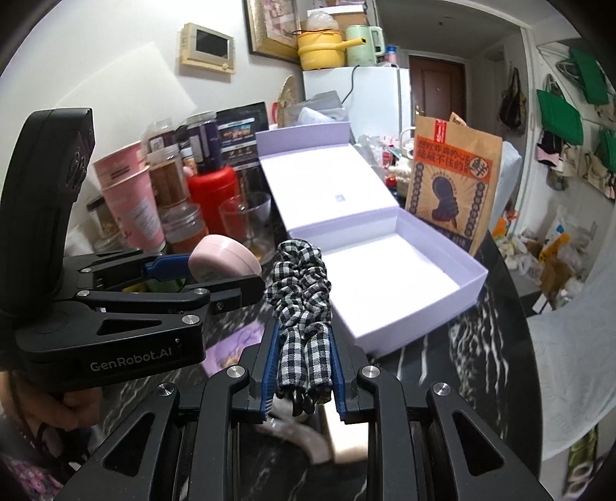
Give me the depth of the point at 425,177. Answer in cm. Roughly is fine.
About 35 centimeters.
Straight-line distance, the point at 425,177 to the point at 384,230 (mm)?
About 132 millimeters.
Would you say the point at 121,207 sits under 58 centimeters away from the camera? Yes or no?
Yes.
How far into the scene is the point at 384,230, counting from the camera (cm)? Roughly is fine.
About 44 centimeters.
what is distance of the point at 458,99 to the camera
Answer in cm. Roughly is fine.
About 240 centimeters.
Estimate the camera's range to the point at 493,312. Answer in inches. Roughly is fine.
About 10 inches.
